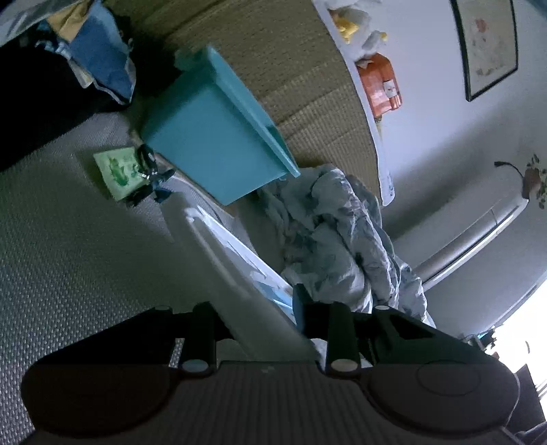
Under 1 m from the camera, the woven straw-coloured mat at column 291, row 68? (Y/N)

Y

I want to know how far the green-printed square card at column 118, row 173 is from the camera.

23.8 cm

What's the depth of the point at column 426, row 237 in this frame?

125.8 cm

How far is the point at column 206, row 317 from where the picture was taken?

8.9 cm

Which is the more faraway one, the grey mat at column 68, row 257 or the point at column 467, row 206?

the point at column 467, row 206

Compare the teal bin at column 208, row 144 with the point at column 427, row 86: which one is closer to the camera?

the teal bin at column 208, row 144

